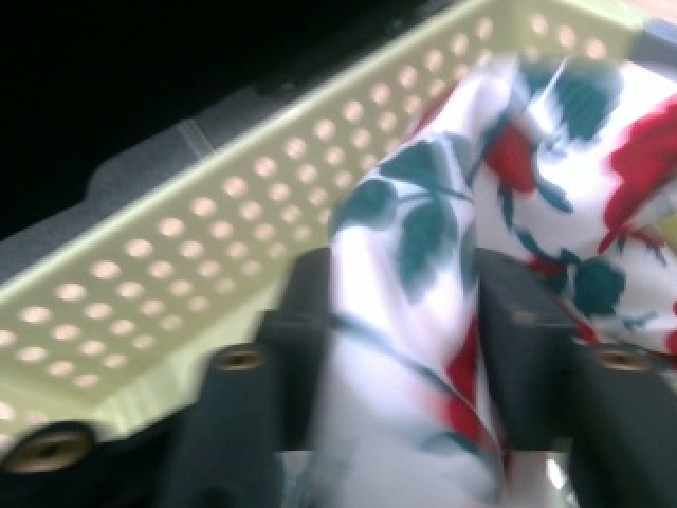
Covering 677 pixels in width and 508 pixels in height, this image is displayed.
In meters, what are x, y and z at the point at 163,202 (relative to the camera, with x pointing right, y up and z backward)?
(-0.067, 0.020, -0.179)

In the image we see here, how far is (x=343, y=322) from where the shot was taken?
78 millimetres

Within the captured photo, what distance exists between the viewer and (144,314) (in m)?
0.208

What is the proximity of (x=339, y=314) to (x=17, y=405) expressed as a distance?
176 mm

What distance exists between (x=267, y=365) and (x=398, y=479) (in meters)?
0.026

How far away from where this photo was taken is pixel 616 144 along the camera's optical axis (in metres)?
0.096

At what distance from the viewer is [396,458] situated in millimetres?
68

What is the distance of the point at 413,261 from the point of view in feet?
0.274

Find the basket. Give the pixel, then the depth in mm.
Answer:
(102, 307), 195 mm

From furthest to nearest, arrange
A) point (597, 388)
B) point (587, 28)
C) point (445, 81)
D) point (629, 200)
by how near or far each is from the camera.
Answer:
1. point (445, 81)
2. point (587, 28)
3. point (629, 200)
4. point (597, 388)

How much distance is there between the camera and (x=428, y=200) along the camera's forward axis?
88mm

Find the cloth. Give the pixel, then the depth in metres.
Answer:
(409, 350), 0.075 metres

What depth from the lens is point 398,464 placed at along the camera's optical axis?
68mm

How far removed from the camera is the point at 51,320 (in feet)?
0.608

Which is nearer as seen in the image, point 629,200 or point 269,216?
point 629,200

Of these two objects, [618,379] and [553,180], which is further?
[553,180]

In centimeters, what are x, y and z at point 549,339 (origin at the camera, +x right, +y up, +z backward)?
(3.4, -1.4, -7.2)

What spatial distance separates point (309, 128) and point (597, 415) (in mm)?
160

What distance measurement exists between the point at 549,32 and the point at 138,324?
22.7cm
